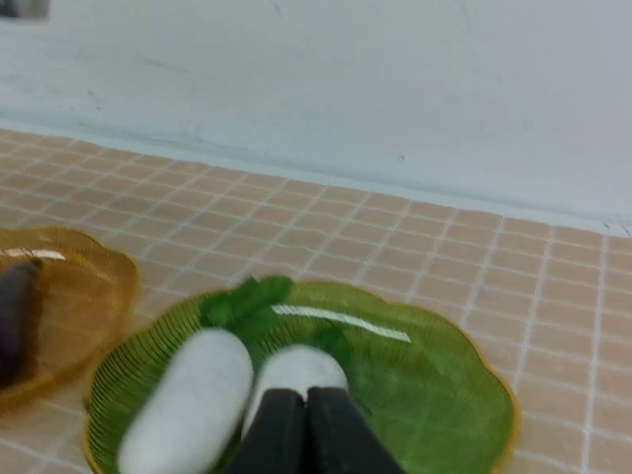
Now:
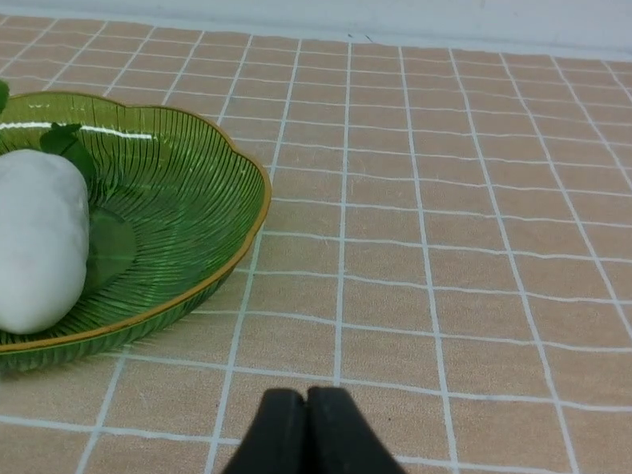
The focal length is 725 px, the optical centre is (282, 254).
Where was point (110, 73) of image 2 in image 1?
[368, 249]
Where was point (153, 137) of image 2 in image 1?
[408, 335]
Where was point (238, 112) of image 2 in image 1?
[485, 305]
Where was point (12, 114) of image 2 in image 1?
[289, 301]
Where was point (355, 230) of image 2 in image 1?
[598, 463]
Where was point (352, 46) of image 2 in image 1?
[607, 238]
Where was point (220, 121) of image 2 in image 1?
[467, 314]
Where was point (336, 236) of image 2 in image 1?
[578, 466]
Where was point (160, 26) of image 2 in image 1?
[416, 199]
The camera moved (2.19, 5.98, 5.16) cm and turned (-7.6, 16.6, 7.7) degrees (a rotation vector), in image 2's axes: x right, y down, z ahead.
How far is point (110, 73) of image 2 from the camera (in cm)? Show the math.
Match in image 1: (368, 249)
Lens distortion: small
Without the rotation = (368, 249) rotated by (7.6, -16.6, -7.7) degrees = (148, 154)
Parallax in y = 154 - 73 = 81 px
Pixels from centre = 154 - 254 = -100 px
Depth = (focal length × move down - pixels from centre × move ahead) / parallax = (725 × 5.98 - (-100) × 5.16) / 81 = (4335.5 - (-516)) / 81 = 4851.5 / 81 = 59.9 cm
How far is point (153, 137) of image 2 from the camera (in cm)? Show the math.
Match in image 1: (408, 335)
Lens distortion: small
Without the rotation = (408, 335) rotated by (7.6, -16.6, -7.7) degrees = (200, 235)
Parallax in y = 235 - 137 = 98 px
Pixels from centre = 235 - 254 = -19 px
Depth = (focal length × move down - pixels from centre × move ahead) / parallax = (725 × 5.98 - (-19) × 5.16) / 98 = (4335.5 - (-98.04)) / 98 = 4433.54 / 98 = 45.2 cm
